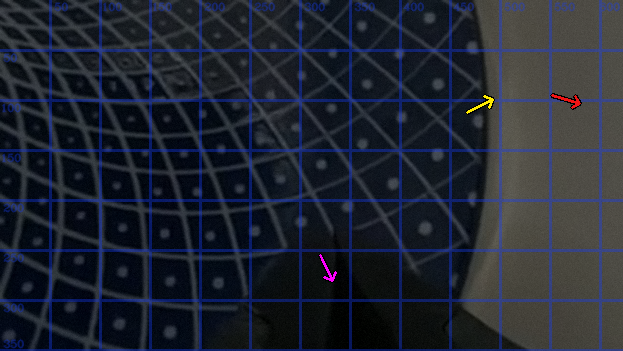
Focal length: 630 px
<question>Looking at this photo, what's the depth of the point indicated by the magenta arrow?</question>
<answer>0.085 m</answer>
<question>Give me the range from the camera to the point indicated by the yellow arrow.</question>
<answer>0.126 m</answer>
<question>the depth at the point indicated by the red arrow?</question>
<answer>0.120 m</answer>
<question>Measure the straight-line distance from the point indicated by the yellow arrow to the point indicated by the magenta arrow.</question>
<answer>0.061 m</answer>
